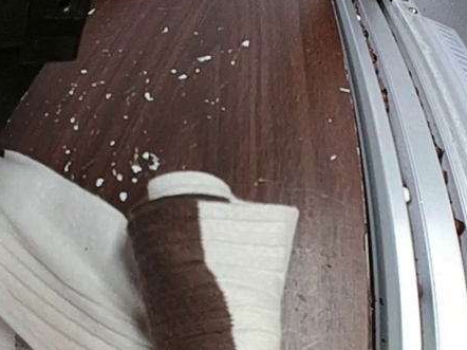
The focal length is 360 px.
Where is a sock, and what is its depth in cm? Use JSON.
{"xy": [211, 251], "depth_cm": 9.5}
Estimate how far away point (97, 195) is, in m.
0.141
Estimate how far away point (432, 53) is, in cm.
23.8
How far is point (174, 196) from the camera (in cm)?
10.0
